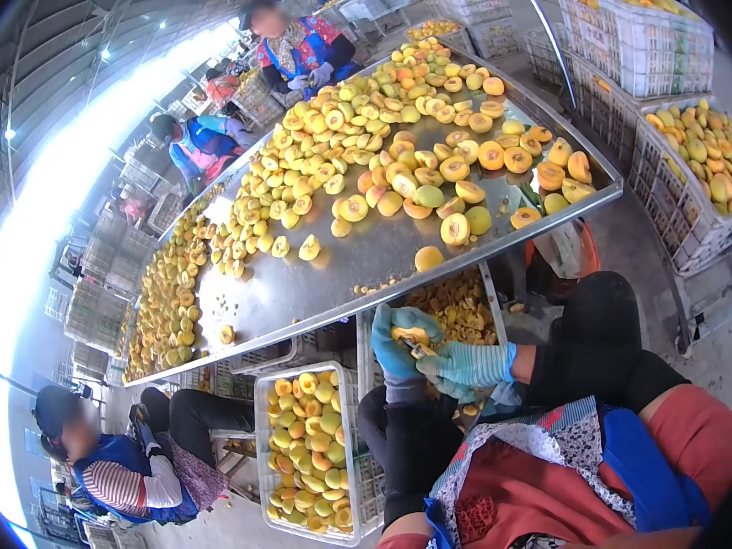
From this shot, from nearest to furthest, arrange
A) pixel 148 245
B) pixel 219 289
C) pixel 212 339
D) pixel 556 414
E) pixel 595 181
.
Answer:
pixel 556 414 → pixel 595 181 → pixel 212 339 → pixel 219 289 → pixel 148 245

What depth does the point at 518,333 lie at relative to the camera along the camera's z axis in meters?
0.74

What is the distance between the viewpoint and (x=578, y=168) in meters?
0.38

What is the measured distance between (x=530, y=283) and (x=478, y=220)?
31.8 cm

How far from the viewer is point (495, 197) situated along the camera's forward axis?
1.739ft

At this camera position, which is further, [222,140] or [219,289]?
[222,140]

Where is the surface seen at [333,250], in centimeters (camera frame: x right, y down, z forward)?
(-8.1, -6.0, 70.4)

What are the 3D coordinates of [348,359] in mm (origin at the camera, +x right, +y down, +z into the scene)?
(-66, 320, 1029)

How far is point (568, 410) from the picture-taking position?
0.772 ft

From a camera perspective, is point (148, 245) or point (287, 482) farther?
point (148, 245)

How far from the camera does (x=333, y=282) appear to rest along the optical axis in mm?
642

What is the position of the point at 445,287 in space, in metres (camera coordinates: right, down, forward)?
(0.230, 0.037, 0.796)

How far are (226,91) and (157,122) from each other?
1769 mm

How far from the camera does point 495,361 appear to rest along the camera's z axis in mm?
332

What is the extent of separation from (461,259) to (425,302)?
15.36 inches

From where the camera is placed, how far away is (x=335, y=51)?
1.12m

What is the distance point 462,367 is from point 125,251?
2.49 metres

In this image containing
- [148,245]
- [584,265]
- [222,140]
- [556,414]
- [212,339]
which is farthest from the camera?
[148,245]

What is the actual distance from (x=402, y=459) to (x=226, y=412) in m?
0.82

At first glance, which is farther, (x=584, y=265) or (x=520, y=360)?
(x=584, y=265)

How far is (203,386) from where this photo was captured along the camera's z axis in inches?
47.86

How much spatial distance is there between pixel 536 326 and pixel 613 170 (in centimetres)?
52.3

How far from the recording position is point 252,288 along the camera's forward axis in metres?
0.80
